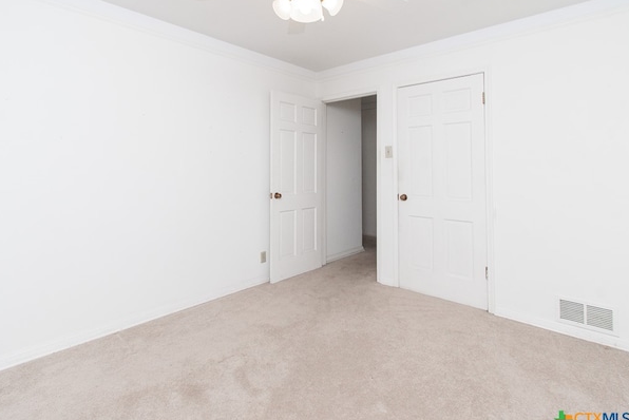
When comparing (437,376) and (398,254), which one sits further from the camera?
(398,254)

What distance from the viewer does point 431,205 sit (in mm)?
3358

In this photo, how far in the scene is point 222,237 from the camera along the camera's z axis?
3.33m

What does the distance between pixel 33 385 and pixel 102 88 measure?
1.95m

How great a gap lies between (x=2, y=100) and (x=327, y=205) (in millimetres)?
3280

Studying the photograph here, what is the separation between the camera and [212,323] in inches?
108

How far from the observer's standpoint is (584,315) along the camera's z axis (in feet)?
8.33

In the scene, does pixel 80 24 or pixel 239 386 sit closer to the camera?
pixel 239 386

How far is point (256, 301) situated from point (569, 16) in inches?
130

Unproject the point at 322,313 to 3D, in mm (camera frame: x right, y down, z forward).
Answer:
(65, 873, 2927)

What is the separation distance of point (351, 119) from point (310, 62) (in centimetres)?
129

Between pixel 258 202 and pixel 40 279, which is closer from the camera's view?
pixel 40 279

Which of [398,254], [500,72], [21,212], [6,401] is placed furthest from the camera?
[398,254]

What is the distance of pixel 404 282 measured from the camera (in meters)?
3.57

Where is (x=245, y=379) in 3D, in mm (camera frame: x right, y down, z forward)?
(-398, 974, 1989)

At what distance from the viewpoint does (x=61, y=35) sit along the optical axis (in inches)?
90.4

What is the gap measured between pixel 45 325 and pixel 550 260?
3607 millimetres

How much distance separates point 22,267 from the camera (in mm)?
2168

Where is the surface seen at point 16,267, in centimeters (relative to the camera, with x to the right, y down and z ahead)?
(-186, 36, 214)

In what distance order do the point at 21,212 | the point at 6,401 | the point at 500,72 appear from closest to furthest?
the point at 6,401 < the point at 21,212 < the point at 500,72

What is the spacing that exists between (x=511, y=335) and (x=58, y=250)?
322cm

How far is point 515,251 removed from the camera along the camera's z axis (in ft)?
9.37

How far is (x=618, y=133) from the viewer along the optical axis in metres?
2.40
